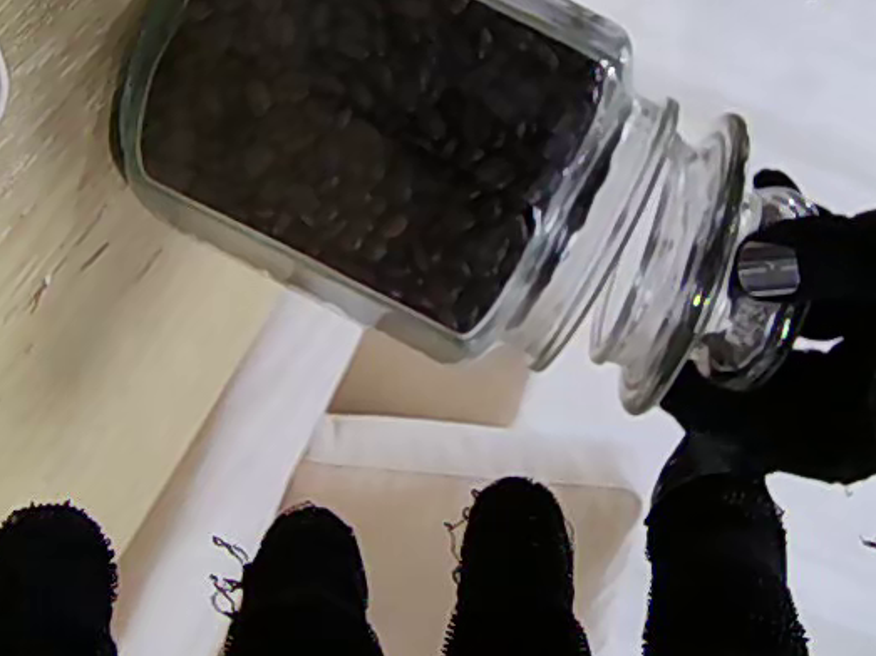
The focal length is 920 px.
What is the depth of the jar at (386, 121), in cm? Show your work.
Physical size ~ 19.4 cm
Edge pixels: (150, 3), (794, 325)
Apparent size = sqrt((794 - 150)**2 + (325 - 3)**2) = 720 px
Distance from the camera = focal length * physical size / apparent size = 920 * 19.4 / 720 = 24.8 cm
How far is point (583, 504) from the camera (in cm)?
58.3
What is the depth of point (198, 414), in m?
0.545
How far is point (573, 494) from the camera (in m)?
0.586
